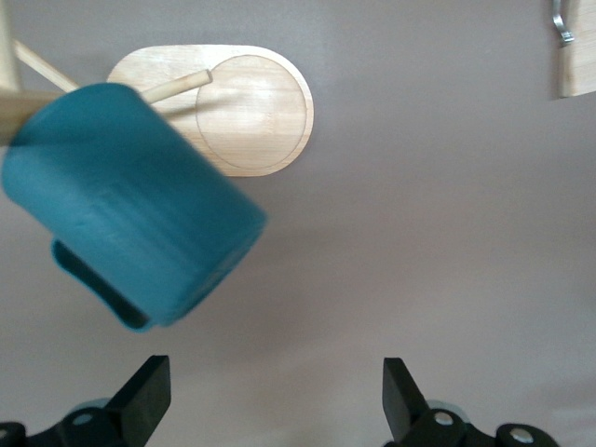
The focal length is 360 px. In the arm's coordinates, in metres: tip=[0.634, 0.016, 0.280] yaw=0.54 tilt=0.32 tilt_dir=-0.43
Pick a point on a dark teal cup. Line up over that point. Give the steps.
Dark teal cup: pixel (130, 200)
Spot straight below the gripper: (247, 199)
Offset right in the picture ~ -0.056 m
Offset up in the picture ~ 0.076 m
Picture right, in the arm's axes = (cos(yaw), sin(yaw)) = (cos(0.54), sin(0.54)) = (0.858, 0.514)
Picture up, in the arm's axes = (-sin(yaw), cos(yaw)) = (-0.514, 0.858)
Move = offset right * picture right + offset up * picture up = -0.056 * (0.858, 0.514) + 0.076 * (-0.514, 0.858) = (-0.087, 0.036) m
Goal = tip + move = (0.634, 0.016) + (-0.087, 0.036) = (0.547, 0.052) m
Length of the move = sqrt((-0.087)**2 + 0.036**2) = 0.094 m
Lined up to begin with (within 0.02 m)? 0.094 >= 0.02, so no
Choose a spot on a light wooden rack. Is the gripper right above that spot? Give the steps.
Light wooden rack: pixel (251, 112)
Spot straight below the gripper: (247, 199)
Offset right in the picture ~ 0.011 m
Offset up in the picture ~ 0.100 m
Picture right, in the arm's axes = (cos(yaw), sin(yaw)) = (cos(0.54), sin(0.54)) = (0.858, 0.514)
Picture up, in the arm's axes = (-sin(yaw), cos(yaw)) = (-0.514, 0.858)
Move = offset right * picture right + offset up * picture up = 0.011 * (0.858, 0.514) + 0.100 * (-0.514, 0.858) = (-0.042, 0.091) m
Goal = tip + move = (0.634, 0.016) + (-0.042, 0.091) = (0.592, 0.107) m
Length of the move = sqrt((-0.042)**2 + 0.091**2) = 0.100 m
Lined up (within 0.02 m)? 0.100 >= 0.02, so no
